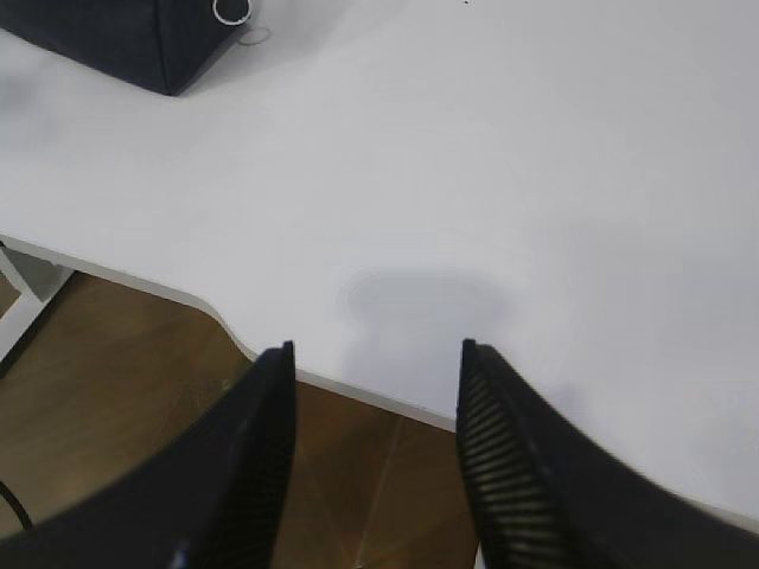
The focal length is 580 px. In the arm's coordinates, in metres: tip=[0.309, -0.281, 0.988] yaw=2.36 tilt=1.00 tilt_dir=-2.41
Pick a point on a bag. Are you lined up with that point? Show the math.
Bag: at (154, 44)
Spot straight below the gripper: (336, 534)
Offset right in the picture ~ -0.144 m
Offset up in the picture ~ 0.336 m
Picture right, in the arm's axes = (cos(yaw), sin(yaw)) = (cos(2.36), sin(2.36)) = (-0.710, 0.704)
Picture up, in the arm's axes = (-sin(yaw), cos(yaw)) = (-0.704, -0.710)
Move = offset right * picture right + offset up * picture up = -0.144 * (-0.710, 0.704) + 0.336 * (-0.704, -0.710) = (-0.134, -0.340) m
New position = tip + move = (0.309, -0.281) + (-0.134, -0.340) = (0.175, -0.621) m
Distance to move = sqrt((-0.134)**2 + (-0.340)**2) = 0.365 m
Lined up (within 0.02 m)? 0.365 >= 0.02, so no
